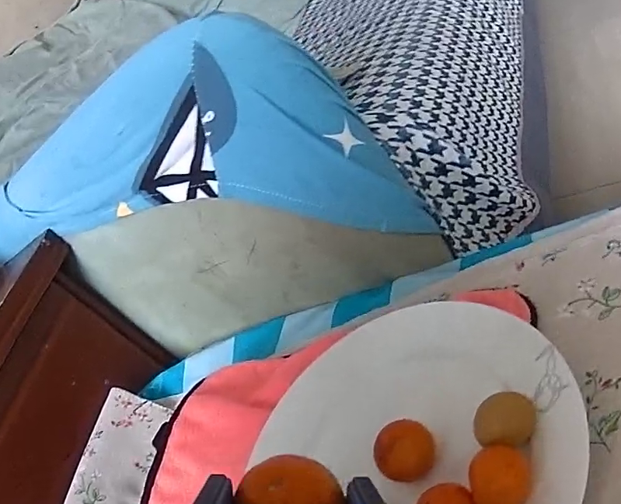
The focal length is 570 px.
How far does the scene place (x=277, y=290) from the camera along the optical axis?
0.488 meters

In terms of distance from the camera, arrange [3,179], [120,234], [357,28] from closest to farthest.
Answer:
[120,234] → [3,179] → [357,28]

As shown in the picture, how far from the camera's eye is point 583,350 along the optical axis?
27.8 cm

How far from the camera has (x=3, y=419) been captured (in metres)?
0.428

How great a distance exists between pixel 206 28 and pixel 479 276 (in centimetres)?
23.9

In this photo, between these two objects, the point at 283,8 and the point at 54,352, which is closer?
the point at 54,352

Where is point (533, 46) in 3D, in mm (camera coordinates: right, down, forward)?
(425, -408, 1011)

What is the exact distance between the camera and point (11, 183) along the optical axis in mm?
510

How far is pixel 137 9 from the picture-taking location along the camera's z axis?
102.8cm

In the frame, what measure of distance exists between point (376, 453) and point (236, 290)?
256 millimetres

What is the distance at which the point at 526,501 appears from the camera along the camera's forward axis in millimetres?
227

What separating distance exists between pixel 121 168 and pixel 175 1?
79.7cm

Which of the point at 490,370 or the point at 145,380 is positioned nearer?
the point at 490,370

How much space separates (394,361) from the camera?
1.100 feet

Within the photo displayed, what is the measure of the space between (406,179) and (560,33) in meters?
1.068

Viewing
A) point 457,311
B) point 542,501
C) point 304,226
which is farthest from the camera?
point 304,226

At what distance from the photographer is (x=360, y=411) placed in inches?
13.01

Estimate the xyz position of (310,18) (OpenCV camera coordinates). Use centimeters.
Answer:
(0.4, -45.3, 105.1)

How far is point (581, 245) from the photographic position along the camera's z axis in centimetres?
32.8

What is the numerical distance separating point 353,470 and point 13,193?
40.8 centimetres

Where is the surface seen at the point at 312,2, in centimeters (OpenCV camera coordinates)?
(0.9, -52.5, 113.4)

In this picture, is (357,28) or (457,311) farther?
(357,28)

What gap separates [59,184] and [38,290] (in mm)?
102
